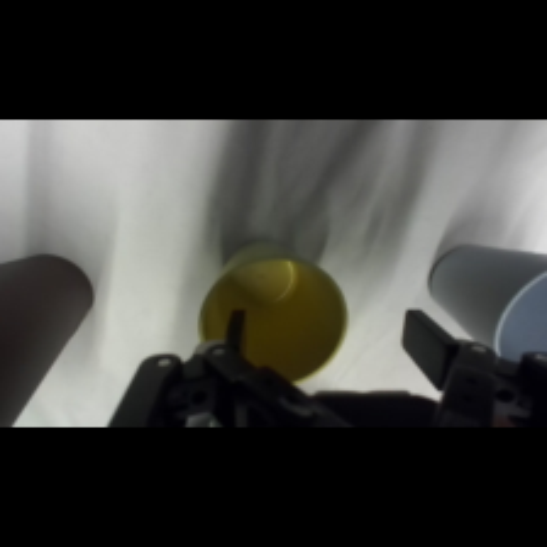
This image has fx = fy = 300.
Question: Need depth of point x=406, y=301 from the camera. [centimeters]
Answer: 24.8 cm.

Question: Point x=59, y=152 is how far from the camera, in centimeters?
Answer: 18.8 cm.

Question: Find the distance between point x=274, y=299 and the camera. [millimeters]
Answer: 225 mm.

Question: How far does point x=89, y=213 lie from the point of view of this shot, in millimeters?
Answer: 201 mm.

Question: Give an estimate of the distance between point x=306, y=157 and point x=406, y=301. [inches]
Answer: 5.6 in.

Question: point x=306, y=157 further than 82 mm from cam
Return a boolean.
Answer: True

